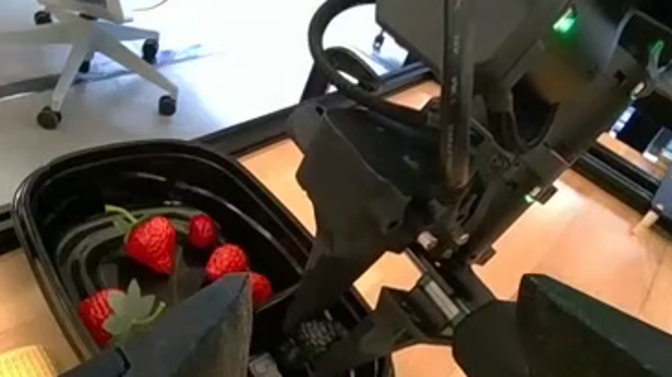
- how much further forward from the jaw tips to the strawberry at (154, 235)
- Approximately 24.7 cm
- I need the distance between the fingertips and the black tupperware.
- Approximately 31.0 cm
- Does the strawberry at (154, 235) lie on the left-hand or right-hand side of the gripper?
- Left
